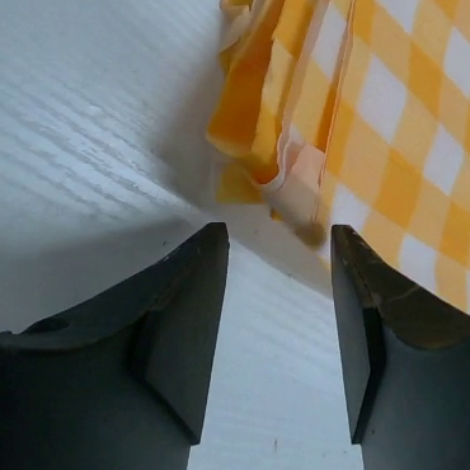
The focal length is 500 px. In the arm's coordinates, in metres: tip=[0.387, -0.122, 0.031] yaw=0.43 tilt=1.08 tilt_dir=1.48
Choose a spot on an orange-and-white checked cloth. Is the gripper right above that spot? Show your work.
Orange-and-white checked cloth: pixel (442, 94)
Going straight down, the gripper lands at: (234, 228)
Gap right in the image ≈ 0.110 m
Gap up in the image ≈ 0.055 m
Image right, in the arm's axes = (cos(yaw), sin(yaw)) = (cos(0.43), sin(0.43)) = (0.909, 0.417)
Image up, in the arm's axes = (-sin(yaw), cos(yaw)) = (-0.417, 0.909)
Move = gap right × image right + gap up × image up = 0.110 × (0.909, 0.417) + 0.055 × (-0.417, 0.909) = (0.077, 0.096) m
New position = tip + move = (0.387, -0.122) + (0.077, 0.096) = (0.464, -0.026) m
Length of the move = √(0.077² + 0.096²) = 0.123 m
Lined up (within 0.02 m)? 0.123 ≥ 0.02, so no
